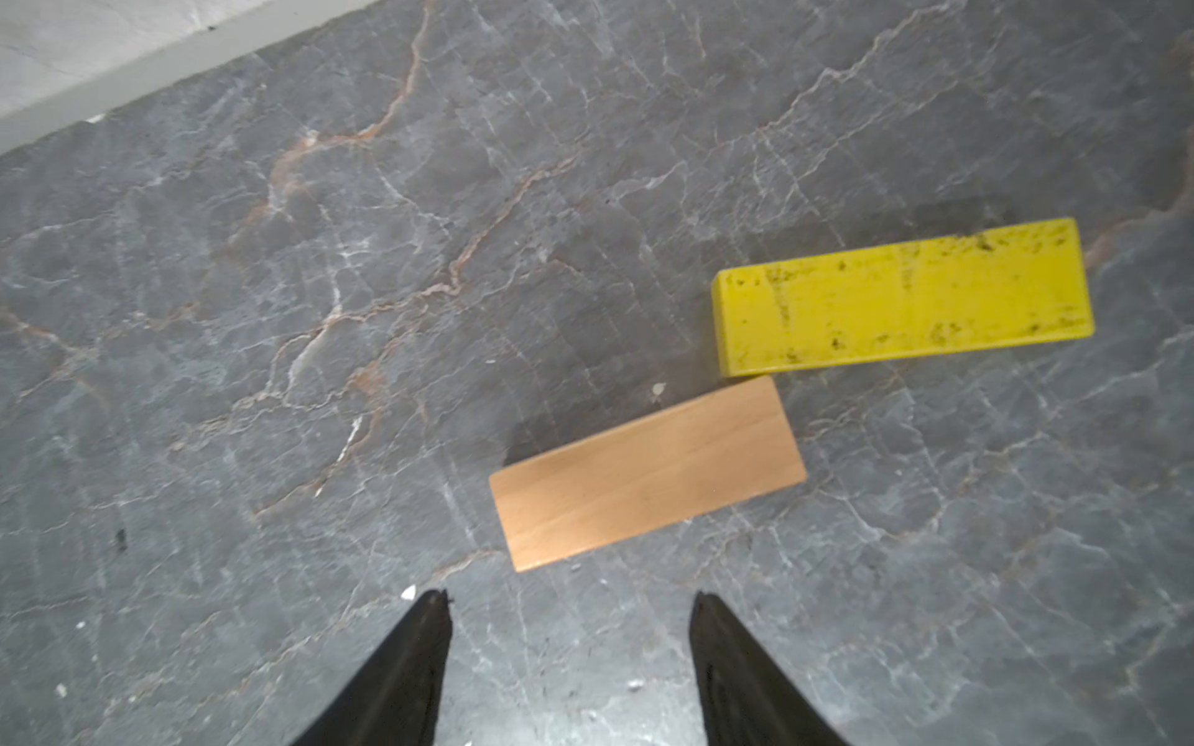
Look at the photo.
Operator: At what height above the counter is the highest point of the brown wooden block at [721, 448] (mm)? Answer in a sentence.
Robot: Measured up from the counter, the highest point of the brown wooden block at [721, 448] is at 15 millimeters.
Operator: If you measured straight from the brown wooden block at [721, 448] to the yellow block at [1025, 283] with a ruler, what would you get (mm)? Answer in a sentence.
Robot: distance from the brown wooden block at [721, 448] to the yellow block at [1025, 283] is roughly 89 millimeters
